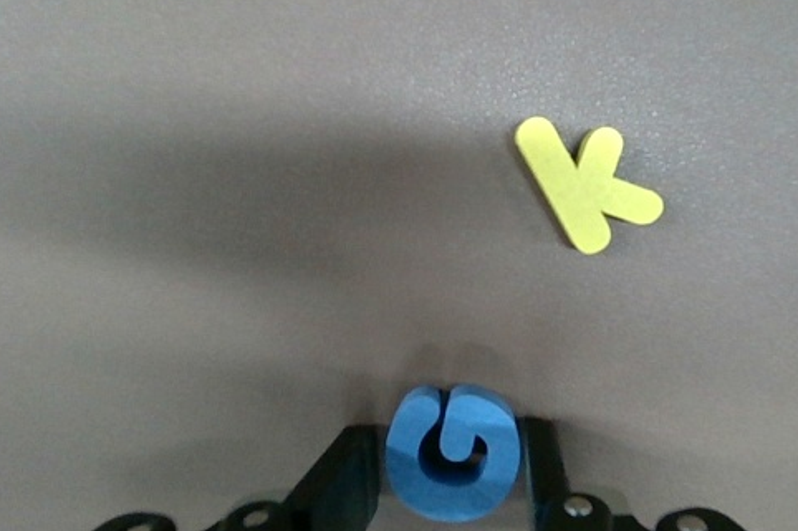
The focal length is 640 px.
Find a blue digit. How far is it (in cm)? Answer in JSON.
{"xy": [457, 473], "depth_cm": 15.1}
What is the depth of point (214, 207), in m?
0.145
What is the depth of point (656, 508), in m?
0.156
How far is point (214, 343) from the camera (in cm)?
14.8
